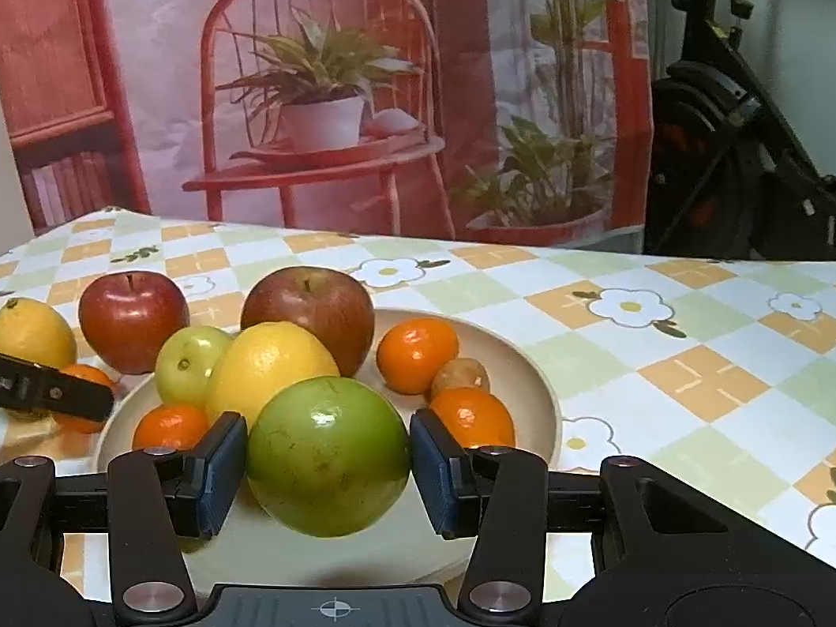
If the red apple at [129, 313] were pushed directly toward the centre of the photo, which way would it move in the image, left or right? Right.
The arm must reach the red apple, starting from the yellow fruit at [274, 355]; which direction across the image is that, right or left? Left.
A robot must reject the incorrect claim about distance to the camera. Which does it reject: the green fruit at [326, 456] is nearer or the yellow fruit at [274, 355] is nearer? The yellow fruit is nearer.
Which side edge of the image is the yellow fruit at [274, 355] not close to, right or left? Right.
